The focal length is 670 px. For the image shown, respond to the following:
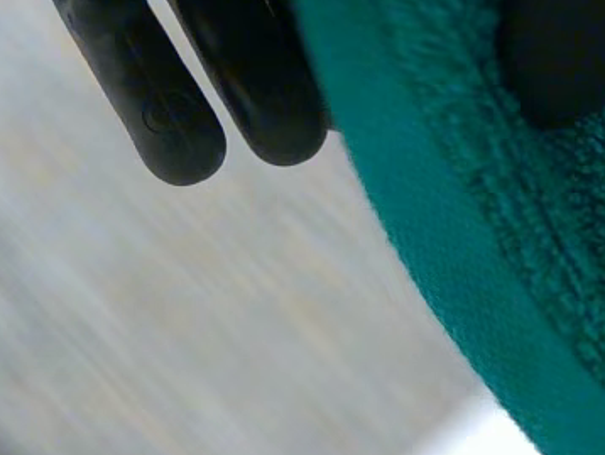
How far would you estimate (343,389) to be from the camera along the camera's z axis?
0.578 m

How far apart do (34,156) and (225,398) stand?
25.1 centimetres

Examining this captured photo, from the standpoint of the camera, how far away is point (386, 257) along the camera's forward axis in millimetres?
565

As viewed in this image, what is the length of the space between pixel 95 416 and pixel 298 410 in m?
0.166

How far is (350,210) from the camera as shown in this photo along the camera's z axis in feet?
1.832

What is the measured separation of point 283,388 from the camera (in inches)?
22.69

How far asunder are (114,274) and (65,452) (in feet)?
0.500

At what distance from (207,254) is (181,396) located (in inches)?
4.76

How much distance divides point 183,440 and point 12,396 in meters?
0.141

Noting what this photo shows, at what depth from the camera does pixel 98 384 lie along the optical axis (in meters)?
0.570

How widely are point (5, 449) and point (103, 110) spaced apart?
28.6 cm

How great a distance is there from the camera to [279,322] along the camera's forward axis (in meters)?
0.569

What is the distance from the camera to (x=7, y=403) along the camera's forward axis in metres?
0.569

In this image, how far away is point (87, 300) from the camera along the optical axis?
1.836 feet

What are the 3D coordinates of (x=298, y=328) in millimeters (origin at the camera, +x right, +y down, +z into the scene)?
(-2, 84, 570)

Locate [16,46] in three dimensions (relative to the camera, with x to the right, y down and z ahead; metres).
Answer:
(-0.224, -0.143, 0.529)

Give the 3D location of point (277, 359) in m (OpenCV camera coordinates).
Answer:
(-0.019, 0.110, 0.573)

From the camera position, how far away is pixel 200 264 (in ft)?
1.836
